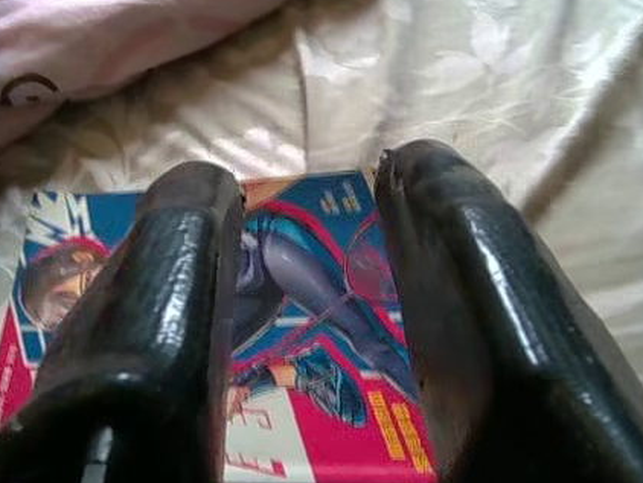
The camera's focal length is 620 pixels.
How far does the pink-and-blue cover at (276, 339) sit from pixel (459, 203)? Roughly is fine. Say it as you would aloud.
Twenty-one centimetres
closer to camera: pixel (543, 247) or the pink-and-blue cover at (276, 339)?
Pixel (543, 247)
Compute the depth of pixel (459, 203) in camera coordinates. Roughly is fine. Say it as you would aloud.
Seven centimetres
Could you tell me how far apart pixel (602, 342) and pixel (265, 284) really are? Roughly is fine. Say it as you would aloud.
Twenty-two centimetres
How far off is pixel (616, 108) from whoever took this picture? Roughly is fine. Say it as you would aloud.
Thirty-four centimetres
Pixel (348, 75) and pixel (602, 342): which of them is farther from the lens?
Pixel (348, 75)
Measure how far pixel (348, 75) and pixel (543, 247) are from each other. Roughly is fine. Say it as you would aloud.
Thirty-two centimetres
Could you tell me how far apart pixel (616, 108) and pixel (334, 300) really are? Roughly is fine. Say it as you would aloud.
Twenty centimetres
